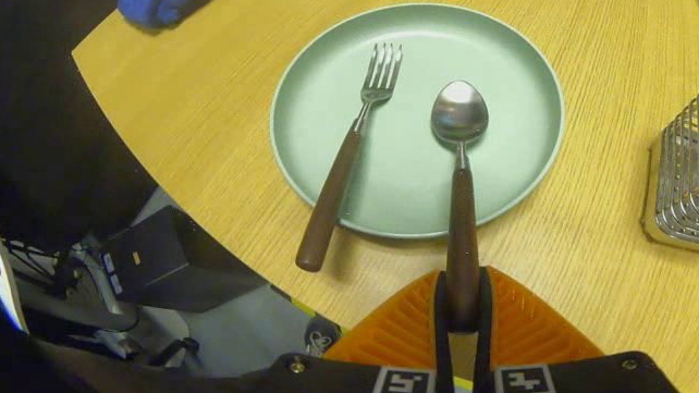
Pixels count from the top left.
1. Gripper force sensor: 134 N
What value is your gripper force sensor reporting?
My gripper force sensor reads 134 N.
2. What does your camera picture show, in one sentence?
It shows my gripper at the handle of a spoon that lies over a light green plate beside a fork, on a wooden table.
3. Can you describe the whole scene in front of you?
A pale green plate sits on a light wooden table, with a fork and a spoon that both have dark brown handles. My orange and black gripper is around the end of the spoon's handle. A metal wire basket is at the right edge, something blue is at the top left, and dark equipment is visible on the floor beyond the table.
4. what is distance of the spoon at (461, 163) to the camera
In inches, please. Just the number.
8.1
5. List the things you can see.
Plate, fork, spoon, wire basket, table, gripper fingers
